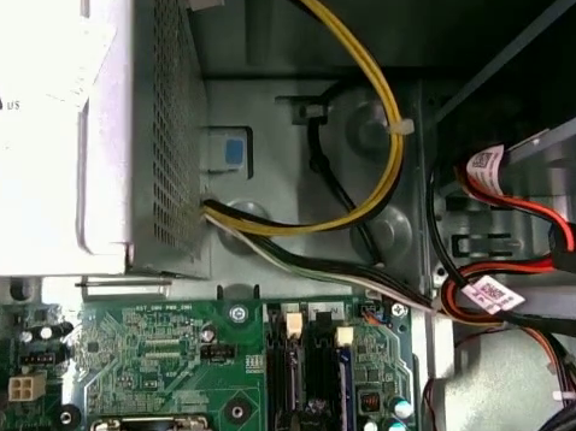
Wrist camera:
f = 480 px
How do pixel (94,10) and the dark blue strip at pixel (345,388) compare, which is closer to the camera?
Pixel (94,10)
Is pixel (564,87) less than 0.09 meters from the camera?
No
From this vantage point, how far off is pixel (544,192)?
22.6 centimeters
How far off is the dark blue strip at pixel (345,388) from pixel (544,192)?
13.0 centimeters
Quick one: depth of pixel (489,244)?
23.2 centimeters
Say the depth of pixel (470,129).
18.6 centimeters
